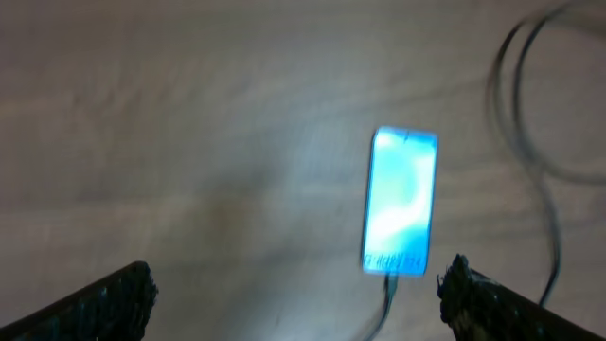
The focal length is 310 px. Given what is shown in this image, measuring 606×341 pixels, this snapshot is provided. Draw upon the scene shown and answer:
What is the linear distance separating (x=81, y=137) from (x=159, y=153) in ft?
0.274

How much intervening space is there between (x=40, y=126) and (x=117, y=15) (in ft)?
0.481

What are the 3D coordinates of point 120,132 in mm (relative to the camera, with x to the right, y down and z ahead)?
(-199, -42, 332)

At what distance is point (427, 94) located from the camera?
1.206 feet

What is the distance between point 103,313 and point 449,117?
1.255ft

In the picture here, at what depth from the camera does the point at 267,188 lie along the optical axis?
1.126ft

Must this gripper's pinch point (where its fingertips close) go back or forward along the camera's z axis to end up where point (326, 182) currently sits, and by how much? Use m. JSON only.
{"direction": "forward", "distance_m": 0.254}

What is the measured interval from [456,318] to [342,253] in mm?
258

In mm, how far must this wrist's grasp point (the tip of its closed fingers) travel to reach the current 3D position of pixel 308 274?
259

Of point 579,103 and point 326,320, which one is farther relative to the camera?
point 579,103

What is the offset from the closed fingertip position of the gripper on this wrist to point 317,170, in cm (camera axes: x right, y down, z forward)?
(1.6, -3.5, 25.4)

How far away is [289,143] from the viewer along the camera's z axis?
348 millimetres

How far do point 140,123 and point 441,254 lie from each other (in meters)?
0.371

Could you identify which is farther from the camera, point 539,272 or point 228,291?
point 539,272

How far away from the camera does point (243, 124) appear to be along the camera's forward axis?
1.132ft

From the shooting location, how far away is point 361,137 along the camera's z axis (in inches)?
14.04

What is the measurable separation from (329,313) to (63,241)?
0.963ft

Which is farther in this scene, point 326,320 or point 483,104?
point 483,104

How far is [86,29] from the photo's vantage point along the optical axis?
1.102 feet

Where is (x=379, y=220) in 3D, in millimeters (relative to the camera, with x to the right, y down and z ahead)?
(84, 55, 346)

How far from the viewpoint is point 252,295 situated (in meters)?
0.335

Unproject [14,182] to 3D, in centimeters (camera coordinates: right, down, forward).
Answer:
(-30.4, 1.2, 32.0)

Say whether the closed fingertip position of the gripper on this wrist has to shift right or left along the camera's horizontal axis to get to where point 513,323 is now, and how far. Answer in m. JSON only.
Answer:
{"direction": "right", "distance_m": 0.048}

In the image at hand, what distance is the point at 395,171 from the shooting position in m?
0.349

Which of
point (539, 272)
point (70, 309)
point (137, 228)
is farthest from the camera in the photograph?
point (539, 272)

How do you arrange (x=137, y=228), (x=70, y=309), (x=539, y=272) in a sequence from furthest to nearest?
1. (x=539, y=272)
2. (x=137, y=228)
3. (x=70, y=309)

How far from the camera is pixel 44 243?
31.8 cm
